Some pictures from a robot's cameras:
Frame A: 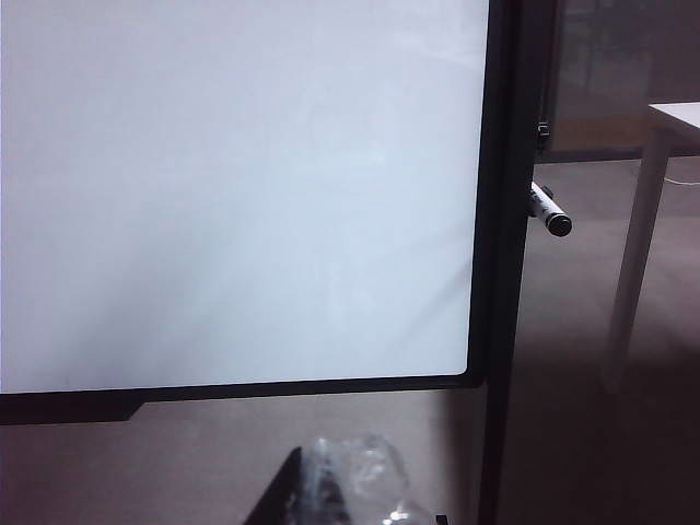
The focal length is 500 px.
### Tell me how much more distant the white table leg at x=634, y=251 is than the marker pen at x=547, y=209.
about 32.3 in

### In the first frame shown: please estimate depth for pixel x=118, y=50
about 13.5 in

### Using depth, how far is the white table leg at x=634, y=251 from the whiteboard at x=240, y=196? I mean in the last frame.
about 42.7 in

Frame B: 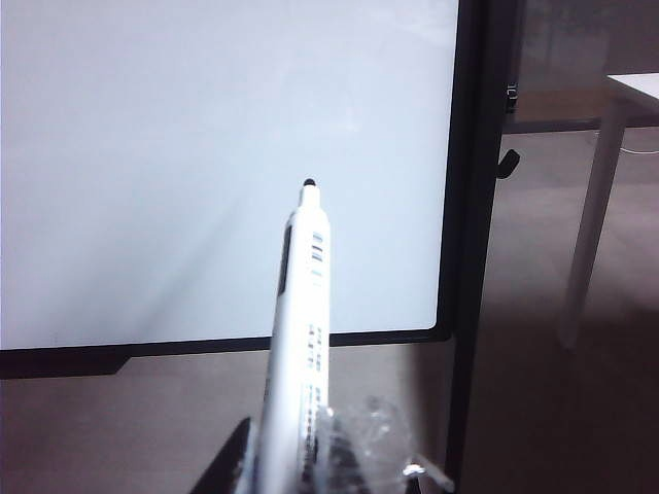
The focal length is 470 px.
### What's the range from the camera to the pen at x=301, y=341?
about 4.3 in

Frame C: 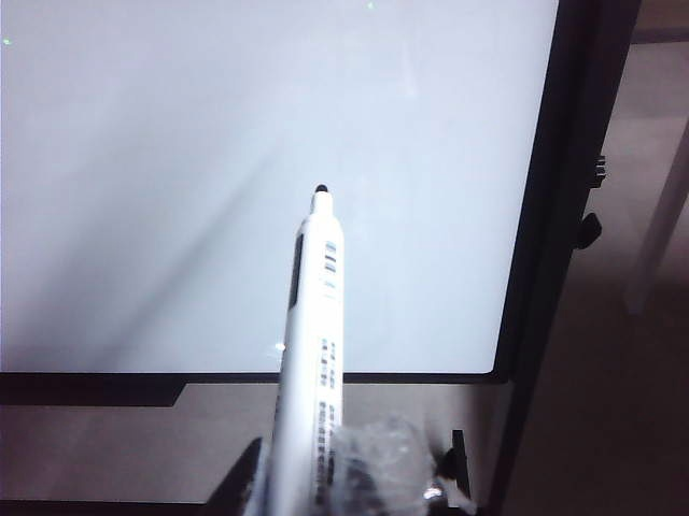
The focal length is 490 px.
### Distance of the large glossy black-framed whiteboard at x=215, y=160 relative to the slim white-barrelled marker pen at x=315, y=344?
about 10.1 in

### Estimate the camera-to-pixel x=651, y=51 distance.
about 103.9 in

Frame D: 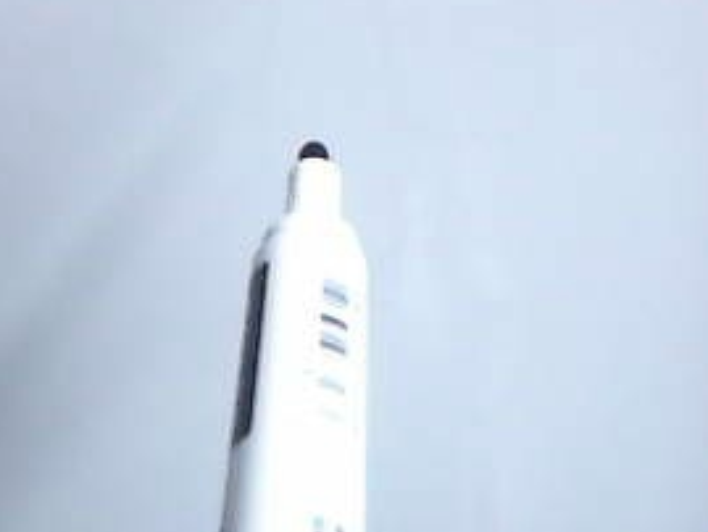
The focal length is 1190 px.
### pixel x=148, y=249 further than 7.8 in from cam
yes

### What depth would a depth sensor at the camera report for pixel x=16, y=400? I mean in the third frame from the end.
about 55.1 in

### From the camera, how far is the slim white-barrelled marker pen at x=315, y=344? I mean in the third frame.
about 4.5 in

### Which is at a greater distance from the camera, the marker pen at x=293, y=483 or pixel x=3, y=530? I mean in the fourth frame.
pixel x=3, y=530

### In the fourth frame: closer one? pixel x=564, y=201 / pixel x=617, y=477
pixel x=564, y=201

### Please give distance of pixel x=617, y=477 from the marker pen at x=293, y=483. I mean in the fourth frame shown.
about 14.5 in

